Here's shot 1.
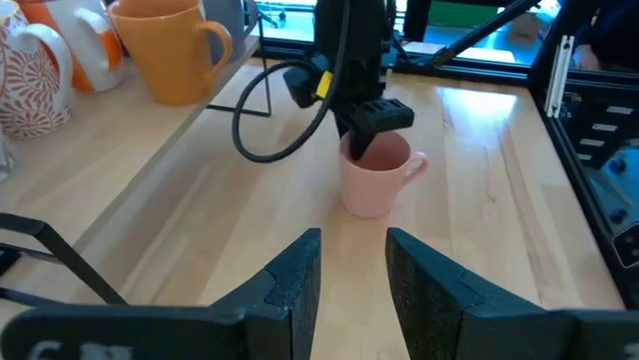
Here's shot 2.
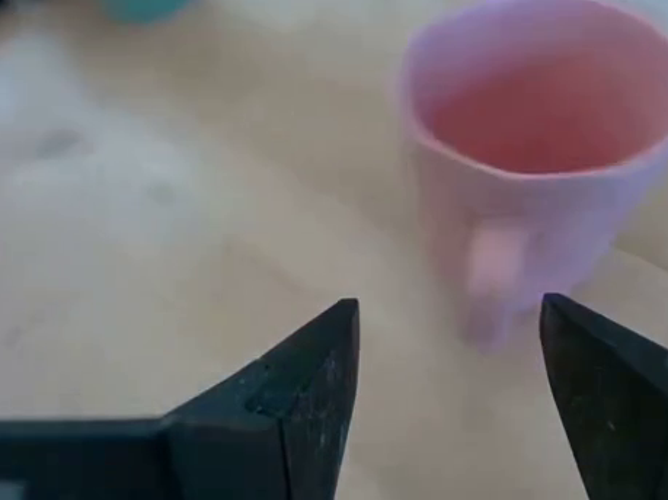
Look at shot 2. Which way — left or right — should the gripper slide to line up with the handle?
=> Right
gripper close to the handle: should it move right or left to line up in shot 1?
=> Left
